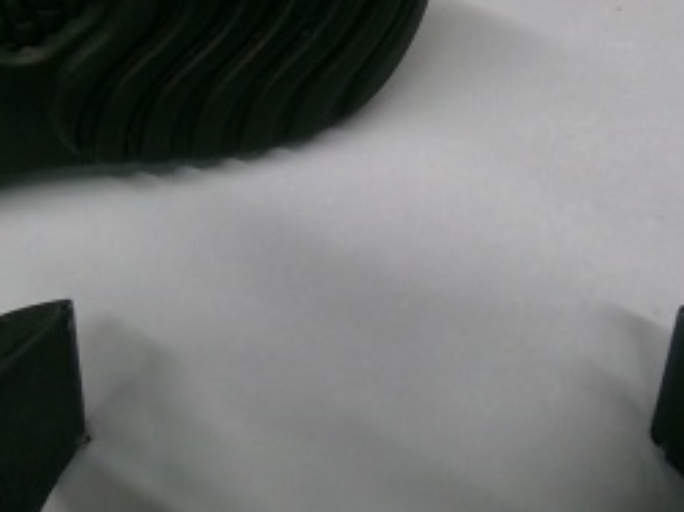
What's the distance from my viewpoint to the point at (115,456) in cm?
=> 9.2
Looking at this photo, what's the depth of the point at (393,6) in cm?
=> 11.0
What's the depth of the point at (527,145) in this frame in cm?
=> 12.7
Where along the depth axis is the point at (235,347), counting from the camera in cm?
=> 10.2
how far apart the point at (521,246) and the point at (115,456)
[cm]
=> 8.1
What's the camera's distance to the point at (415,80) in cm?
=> 13.5
